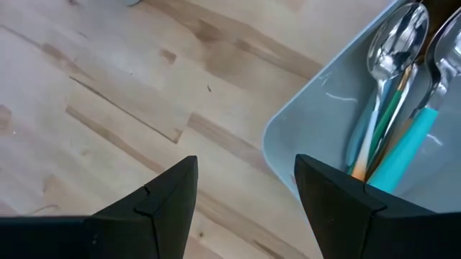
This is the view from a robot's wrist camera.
- Is the claw right of the thin handle at (386, 176)?
- no
- is the metal spoon at (397, 42) farther than 7.1 cm from the gripper fingertips, measured straight-line?
- yes
- The metal spoon at (397, 42) is the goal: which vertical direction on screen gets the thin handle at (386, 176) there?
- up
